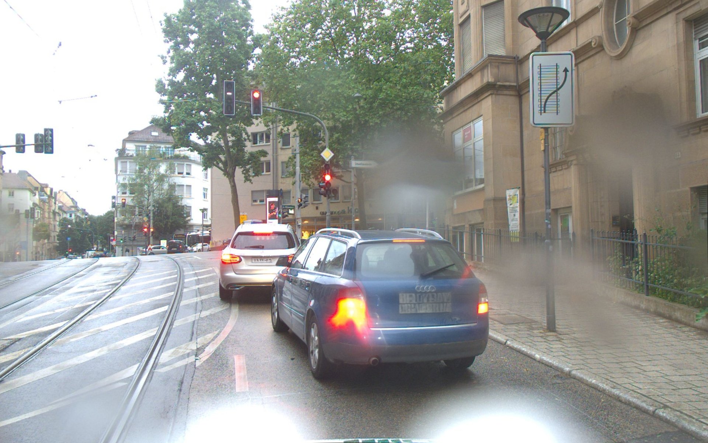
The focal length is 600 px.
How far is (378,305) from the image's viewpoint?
5.31m

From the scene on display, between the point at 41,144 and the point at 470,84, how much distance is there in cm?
2365

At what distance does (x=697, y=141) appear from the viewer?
11.5 meters

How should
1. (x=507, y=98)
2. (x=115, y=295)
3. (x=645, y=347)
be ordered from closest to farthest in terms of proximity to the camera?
(x=645, y=347) → (x=115, y=295) → (x=507, y=98)

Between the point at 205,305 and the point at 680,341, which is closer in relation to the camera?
the point at 680,341

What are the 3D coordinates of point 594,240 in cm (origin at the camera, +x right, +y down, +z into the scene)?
(468, 43, 1183)

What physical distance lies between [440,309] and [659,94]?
954cm

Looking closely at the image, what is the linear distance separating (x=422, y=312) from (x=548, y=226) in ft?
40.6

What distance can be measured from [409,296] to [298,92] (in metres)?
44.3

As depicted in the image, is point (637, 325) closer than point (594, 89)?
Yes

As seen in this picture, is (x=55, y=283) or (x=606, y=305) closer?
(x=606, y=305)

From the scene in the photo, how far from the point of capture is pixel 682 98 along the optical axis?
467 inches

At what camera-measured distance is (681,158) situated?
12.0m

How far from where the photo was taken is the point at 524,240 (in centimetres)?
1796

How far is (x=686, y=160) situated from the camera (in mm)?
11791

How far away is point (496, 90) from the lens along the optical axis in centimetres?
1807

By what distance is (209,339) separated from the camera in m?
7.91

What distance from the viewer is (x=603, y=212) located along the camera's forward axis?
14.3 meters

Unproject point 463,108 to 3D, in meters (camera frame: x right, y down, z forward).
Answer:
(3.50, -3.52, 20.18)

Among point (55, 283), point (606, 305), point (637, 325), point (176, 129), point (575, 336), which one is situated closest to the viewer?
point (575, 336)

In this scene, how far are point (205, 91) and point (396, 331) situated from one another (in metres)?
52.0

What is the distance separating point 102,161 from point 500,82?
82.7 ft

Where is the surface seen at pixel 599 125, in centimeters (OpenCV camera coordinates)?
(577, -212, 1433)
